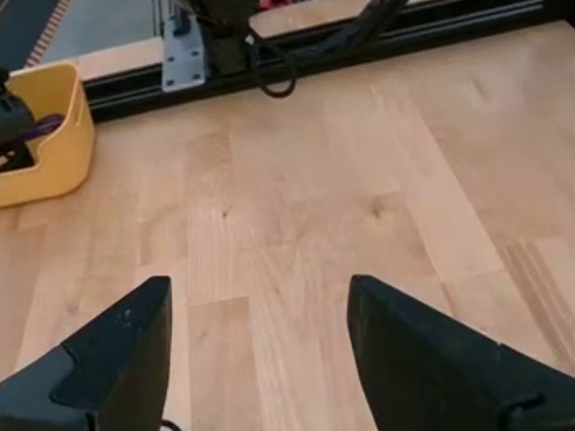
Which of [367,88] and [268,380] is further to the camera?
[367,88]

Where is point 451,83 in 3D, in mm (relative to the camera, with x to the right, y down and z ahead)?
(161, -133, 562)

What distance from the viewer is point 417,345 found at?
0.08 meters

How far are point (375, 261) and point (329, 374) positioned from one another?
0.10 m

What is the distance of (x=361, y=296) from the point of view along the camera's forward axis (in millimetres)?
101

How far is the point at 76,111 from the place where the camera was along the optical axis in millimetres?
520

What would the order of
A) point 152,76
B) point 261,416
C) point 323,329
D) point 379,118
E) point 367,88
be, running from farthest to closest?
point 152,76 → point 367,88 → point 379,118 → point 323,329 → point 261,416

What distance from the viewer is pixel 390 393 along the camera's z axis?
0.09 meters

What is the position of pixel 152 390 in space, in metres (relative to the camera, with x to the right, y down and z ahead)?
(-0.022, 0.028, 0.084)

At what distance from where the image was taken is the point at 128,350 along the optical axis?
2.74 inches

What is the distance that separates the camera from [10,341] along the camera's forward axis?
0.41 metres

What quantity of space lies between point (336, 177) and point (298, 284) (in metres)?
0.12

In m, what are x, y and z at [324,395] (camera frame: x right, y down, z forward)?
(0.023, 0.117, 0.355)

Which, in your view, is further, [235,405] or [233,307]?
[233,307]

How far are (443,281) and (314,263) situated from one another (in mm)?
94

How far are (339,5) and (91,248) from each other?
17.80 inches

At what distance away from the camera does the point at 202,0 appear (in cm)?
52.3

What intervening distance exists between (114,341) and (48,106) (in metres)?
0.57

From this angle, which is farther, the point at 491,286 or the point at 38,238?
the point at 38,238

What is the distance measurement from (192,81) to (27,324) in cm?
32.0

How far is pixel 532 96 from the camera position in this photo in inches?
20.99

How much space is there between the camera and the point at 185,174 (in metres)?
0.53

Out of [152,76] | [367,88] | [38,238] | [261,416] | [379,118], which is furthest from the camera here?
[152,76]
